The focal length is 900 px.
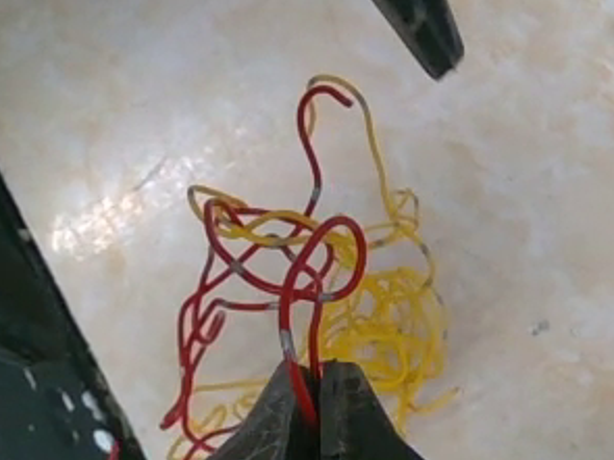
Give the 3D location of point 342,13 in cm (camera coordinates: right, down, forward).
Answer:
(1.7, -9.8, 41.0)

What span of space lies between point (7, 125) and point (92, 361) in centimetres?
11.8

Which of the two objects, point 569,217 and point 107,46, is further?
point 107,46

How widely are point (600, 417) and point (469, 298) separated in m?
0.070

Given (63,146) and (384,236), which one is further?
(63,146)

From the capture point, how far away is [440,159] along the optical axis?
0.387m

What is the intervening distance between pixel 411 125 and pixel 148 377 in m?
0.156

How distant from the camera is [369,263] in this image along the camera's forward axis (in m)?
0.379

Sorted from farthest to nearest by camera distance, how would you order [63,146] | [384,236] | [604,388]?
[63,146] → [384,236] → [604,388]

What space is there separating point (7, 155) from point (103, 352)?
0.340ft

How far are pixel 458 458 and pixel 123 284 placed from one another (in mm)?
160

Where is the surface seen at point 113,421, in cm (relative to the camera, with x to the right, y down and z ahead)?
(-8.0, 8.0, 37.8)

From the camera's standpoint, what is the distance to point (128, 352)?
38.5cm

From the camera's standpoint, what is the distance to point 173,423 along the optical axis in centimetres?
37.5

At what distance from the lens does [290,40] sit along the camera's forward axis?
1.347 ft

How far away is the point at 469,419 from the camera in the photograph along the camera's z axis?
0.358m

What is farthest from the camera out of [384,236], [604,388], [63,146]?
[63,146]

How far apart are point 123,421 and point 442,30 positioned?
0.297 meters

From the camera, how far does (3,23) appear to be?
0.434 meters

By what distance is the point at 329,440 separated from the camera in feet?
0.345

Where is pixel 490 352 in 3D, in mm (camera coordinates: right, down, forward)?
(75, 50, 363)

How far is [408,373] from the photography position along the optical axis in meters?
0.365
